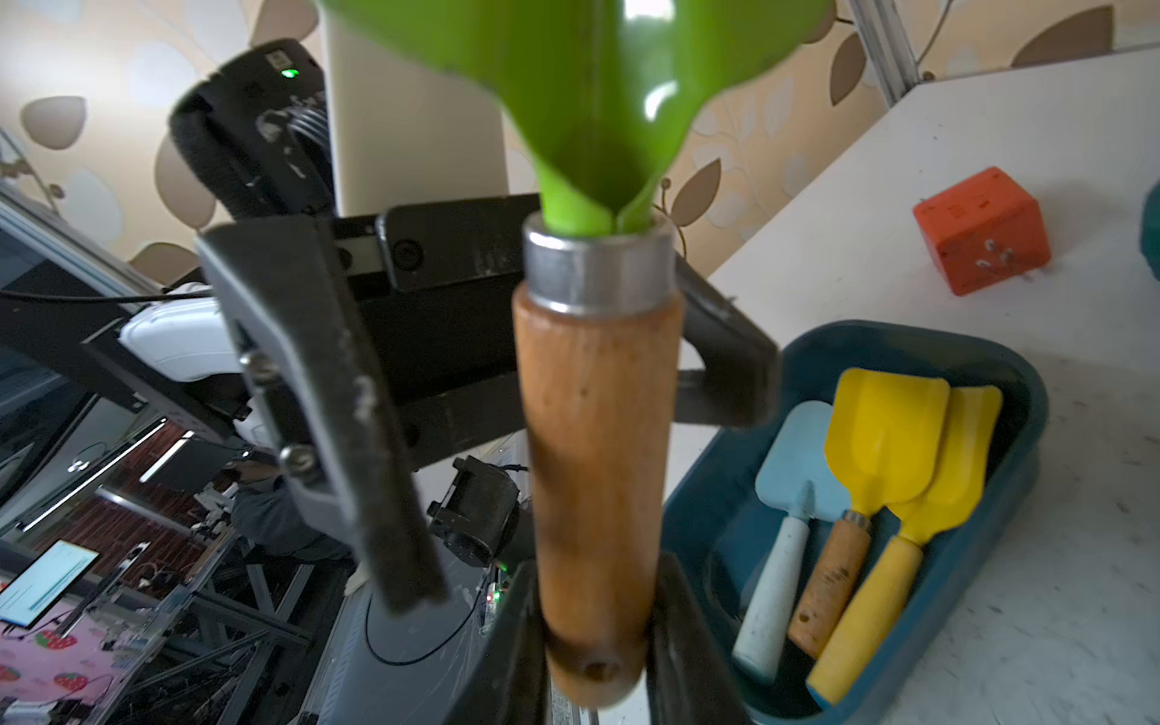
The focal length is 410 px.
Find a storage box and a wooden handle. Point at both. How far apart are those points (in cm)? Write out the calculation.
Storage box: pixel (719, 532), depth ≈ 34.0 cm
Wooden handle: pixel (843, 554), depth ≈ 25.4 cm
Offset across the image ≈ 5.5 cm
Depth offset = 34.0 - 25.4 = 8.6 cm
Total distance = √(offset across the image² + depth offset²) = √(5.5² + 8.6²) = 10.2 cm
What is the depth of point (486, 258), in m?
0.11
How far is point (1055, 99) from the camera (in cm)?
37.8
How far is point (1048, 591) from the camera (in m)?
0.20
